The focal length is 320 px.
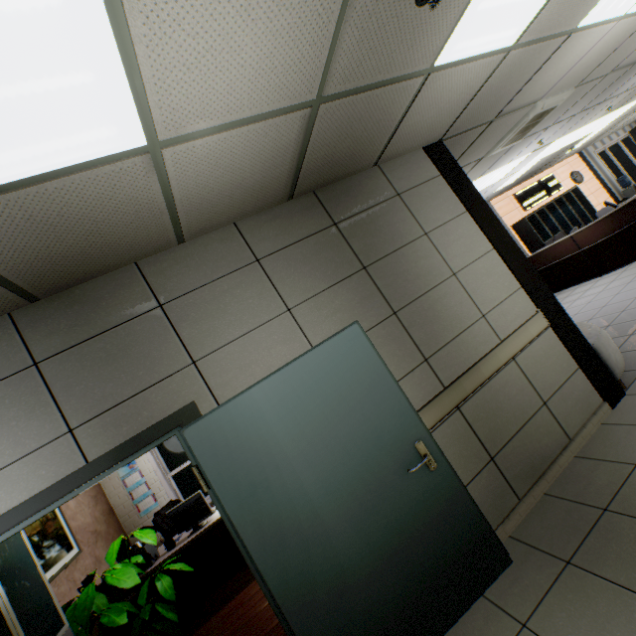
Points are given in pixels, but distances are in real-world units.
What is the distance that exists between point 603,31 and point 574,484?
182 inches

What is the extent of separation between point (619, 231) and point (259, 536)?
9206mm

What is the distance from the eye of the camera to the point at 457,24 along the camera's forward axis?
6.69 ft

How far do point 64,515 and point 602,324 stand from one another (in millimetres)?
8549

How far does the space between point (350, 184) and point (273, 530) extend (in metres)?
2.92

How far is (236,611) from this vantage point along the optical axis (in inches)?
146

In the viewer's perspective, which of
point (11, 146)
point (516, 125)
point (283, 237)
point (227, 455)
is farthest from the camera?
point (516, 125)

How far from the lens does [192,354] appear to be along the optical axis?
2.29m

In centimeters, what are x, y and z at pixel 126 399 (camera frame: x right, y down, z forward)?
(-127, 54, 211)

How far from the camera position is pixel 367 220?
119 inches

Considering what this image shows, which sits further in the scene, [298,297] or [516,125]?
[516,125]

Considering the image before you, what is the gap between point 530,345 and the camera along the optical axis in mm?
3119

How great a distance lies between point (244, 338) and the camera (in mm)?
2422

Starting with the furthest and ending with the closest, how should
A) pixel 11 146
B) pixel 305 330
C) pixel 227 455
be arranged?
1. pixel 305 330
2. pixel 227 455
3. pixel 11 146

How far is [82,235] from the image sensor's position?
1818mm

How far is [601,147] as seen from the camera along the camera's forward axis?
13.4m

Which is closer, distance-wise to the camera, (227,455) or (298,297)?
(227,455)

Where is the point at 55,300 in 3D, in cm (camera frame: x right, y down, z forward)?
(-179, -12, 216)

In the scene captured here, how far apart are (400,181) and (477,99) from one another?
107 cm

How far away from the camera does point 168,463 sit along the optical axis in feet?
21.3

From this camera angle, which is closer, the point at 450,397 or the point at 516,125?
the point at 450,397

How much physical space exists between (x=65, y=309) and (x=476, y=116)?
434 cm

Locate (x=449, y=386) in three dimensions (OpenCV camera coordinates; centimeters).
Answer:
(112, 58, 271)
